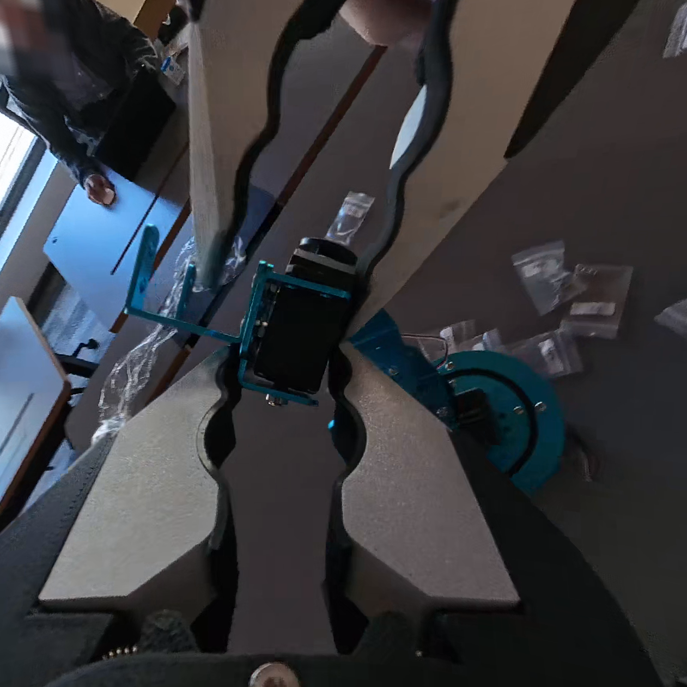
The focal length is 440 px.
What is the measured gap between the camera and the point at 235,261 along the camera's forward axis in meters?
0.618

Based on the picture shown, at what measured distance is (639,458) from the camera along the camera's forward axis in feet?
1.168

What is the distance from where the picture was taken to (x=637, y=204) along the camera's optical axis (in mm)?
416

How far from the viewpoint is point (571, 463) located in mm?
373

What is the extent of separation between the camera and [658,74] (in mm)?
443

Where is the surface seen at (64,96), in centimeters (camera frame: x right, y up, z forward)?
(-113.6, 98.4, 173.7)

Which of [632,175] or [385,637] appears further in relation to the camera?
[632,175]

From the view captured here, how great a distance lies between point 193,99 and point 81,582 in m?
0.108

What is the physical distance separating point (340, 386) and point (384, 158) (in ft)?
1.613

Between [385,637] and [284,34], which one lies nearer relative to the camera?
[385,637]

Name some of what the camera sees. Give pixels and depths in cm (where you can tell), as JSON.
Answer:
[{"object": "person", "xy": [82, 89]}, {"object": "black servo", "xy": [297, 338], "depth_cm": 12.1}, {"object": "dark grey table", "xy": [614, 485], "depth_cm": 35.7}]

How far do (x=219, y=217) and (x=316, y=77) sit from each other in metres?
0.630

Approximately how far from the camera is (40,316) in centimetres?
298.3

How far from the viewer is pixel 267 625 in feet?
1.439

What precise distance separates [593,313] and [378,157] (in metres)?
0.304

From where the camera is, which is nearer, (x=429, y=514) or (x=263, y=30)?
(x=429, y=514)

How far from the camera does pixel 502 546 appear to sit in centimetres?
7.1

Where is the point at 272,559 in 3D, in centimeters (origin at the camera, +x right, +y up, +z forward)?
(-8.2, -24.3, 46.0)
